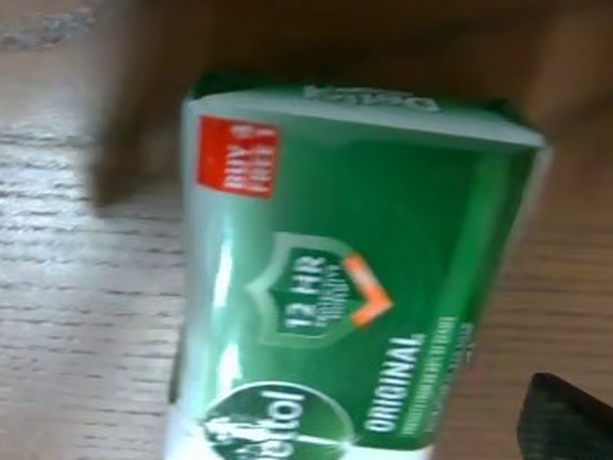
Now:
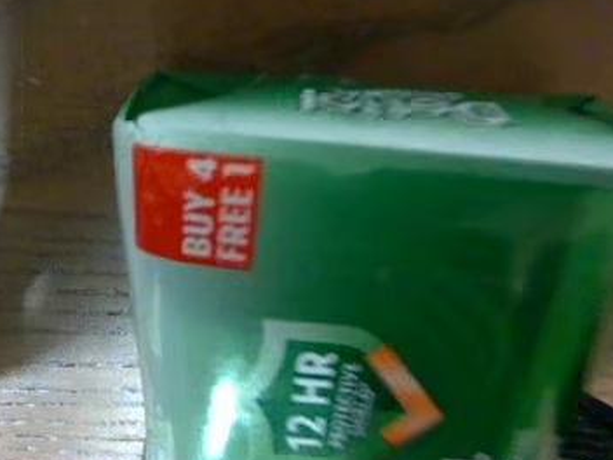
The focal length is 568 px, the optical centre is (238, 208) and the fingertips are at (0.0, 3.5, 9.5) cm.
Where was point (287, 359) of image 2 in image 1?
[290, 261]
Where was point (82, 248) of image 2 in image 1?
[142, 197]
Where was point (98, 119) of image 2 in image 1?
[163, 102]
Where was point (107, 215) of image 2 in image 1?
[164, 172]
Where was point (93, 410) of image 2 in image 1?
[134, 330]
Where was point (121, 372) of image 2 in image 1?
[158, 299]
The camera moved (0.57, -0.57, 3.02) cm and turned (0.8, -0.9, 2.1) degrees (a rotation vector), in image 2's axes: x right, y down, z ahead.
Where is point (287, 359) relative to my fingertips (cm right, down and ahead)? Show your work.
Match in image 1: (290, 261)
Lens distortion: small
Without the rotation = (290, 261) rotated by (-0.8, 0.9, -2.1) degrees = (301, 267)
Parallax in y = 267 - 359 = -92 px
Pixels from centre = 267 - 208 = 59 px
Depth = (focal length * move down - pixels from centre * move ahead) / parallax = (568 * (-0.57) - 59 * 3.02) / (-92) = (-323.76 - 178.18) / (-92) = -501.94 / (-92) = 5.5 cm
Right of the camera = (x - centre x) * depth / focal length = (287 - 238) * 5.5 / 568 = 0.5 cm
Down from the camera = (y - centre y) * depth / focal length = (359 - 208) * 5.5 / 568 = 1.5 cm
From the fingertips = (right, down, depth) - fingertips = (0.5, 1.5, 5.5) - (0.0, 3.5, 9.5) = (0.5, -2.0, -4.0) cm
Would closing now pinch that exact spot? no
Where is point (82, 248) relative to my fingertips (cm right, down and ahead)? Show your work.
Match in image 1: (142, 197)
Lens distortion: small
Without the rotation = (142, 197) rotated by (-0.8, 0.9, -2.1) degrees = (151, 208)
Parallax in x = 151 - 82 = 69 px
Pixels from centre = 151 - 238 = -87 px
Depth = (focal length * move right - pixels from centre * move ahead) / parallax = (568 * 0.57 - (-87) * 3.02) / 69 = (323.76 - (-262.74)) / 69 = 586.5 / 69 = 8.5 cm
Right of the camera = (x - centre x) * depth / focal length = (82 - 238) * 8.5 / 568 = -2.3 cm
Down from the camera = (y - centre y) * depth / focal length = (248 - 208) * 8.5 / 568 = 0.6 cm
From the fingertips = (right, down, depth) - fingertips = (-2.3, 0.6, 8.5) - (0.0, 3.5, 9.5) = (-2.3, -2.9, -1.0) cm
Would closing now pinch that exact spot? no
